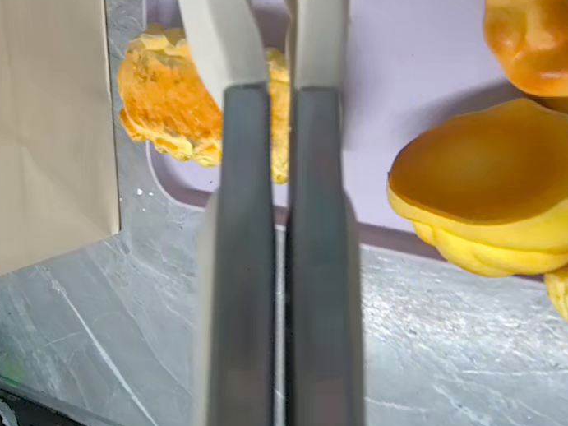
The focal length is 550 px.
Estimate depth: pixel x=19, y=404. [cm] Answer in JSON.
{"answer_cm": 52.1}
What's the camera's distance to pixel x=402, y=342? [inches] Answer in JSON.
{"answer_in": 12.1}
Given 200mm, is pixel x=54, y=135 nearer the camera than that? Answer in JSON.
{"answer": false}
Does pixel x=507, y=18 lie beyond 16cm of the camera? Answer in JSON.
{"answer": true}
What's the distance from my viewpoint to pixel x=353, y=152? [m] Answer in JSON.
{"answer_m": 0.295}
